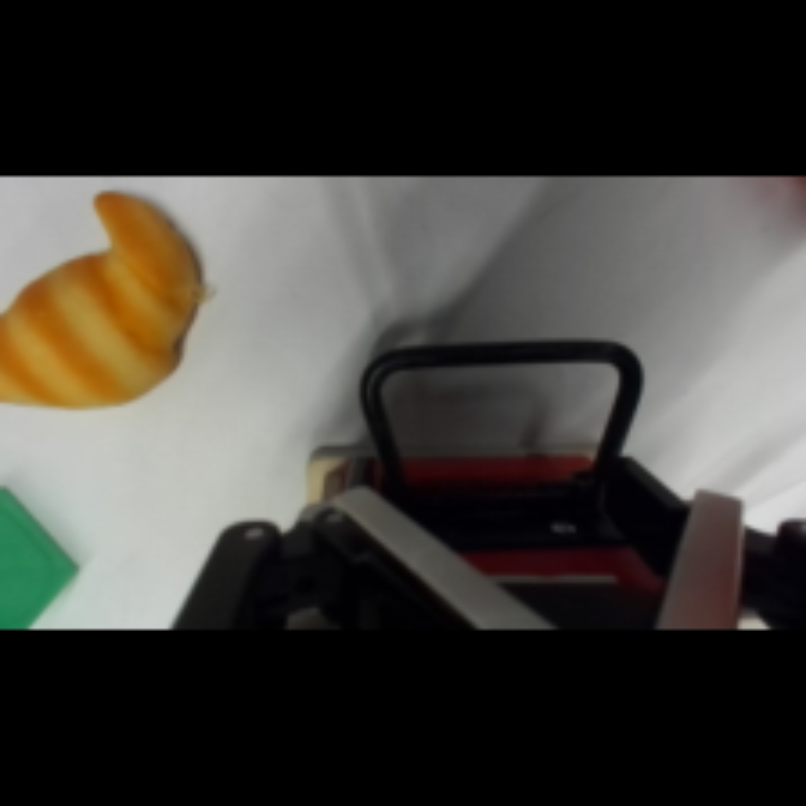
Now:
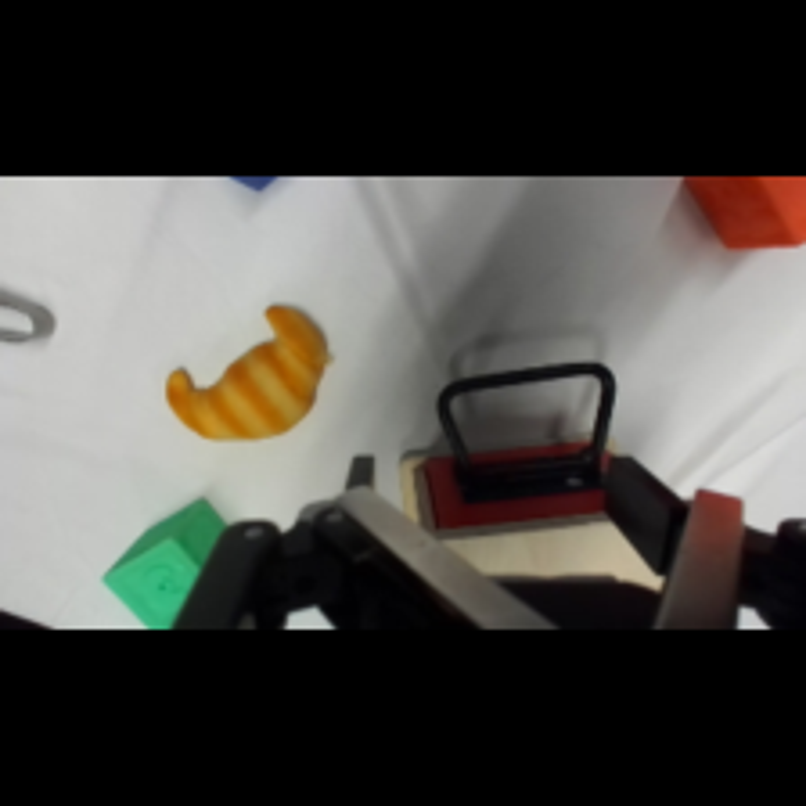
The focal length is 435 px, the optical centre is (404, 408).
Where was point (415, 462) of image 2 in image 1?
[331, 464]
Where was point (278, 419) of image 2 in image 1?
[108, 380]
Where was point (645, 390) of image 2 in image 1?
[664, 394]
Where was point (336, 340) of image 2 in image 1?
[218, 264]
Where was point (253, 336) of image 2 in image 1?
[78, 242]
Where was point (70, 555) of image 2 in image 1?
out of view
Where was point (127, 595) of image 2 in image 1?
out of view
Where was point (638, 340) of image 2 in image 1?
[667, 321]
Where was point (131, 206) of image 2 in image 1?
out of view
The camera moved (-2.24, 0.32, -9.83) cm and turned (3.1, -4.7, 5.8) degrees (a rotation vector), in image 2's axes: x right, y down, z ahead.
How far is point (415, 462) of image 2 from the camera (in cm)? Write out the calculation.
In image 1: (331, 464)
Lens distortion: small
Corrected for the turn = (331, 464) rotated by (-3.1, 4.7, -5.8) degrees = (374, 493)
Shift in x = 374 - 415 = -41 px
Pixels from centre = 374 - 404 = -30 px
Depth = (focal length * move right - pixels from centre * move ahead) / shift = (435 * (-2.24) - (-30) * (-9.83)) / (-41) = (-974.4 - 294.9) / (-41) = -1269.3 / (-41) = 31.0 cm
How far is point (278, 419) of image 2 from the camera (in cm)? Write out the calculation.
In image 1: (108, 380)
Lens distortion: small
Corrected for the turn = (108, 380) rotated by (-3.1, 4.7, -5.8) degrees = (157, 431)
Shift in x = 157 - 278 = -121 px
Pixels from centre = 157 - 404 = -247 px
Depth = (focal length * move right - pixels from centre * move ahead) / shift = (435 * (-2.24) - (-247) * (-9.83)) / (-121) = (-974.4 - 2428.01) / (-121) = -3402.41 / (-121) = 28.1 cm
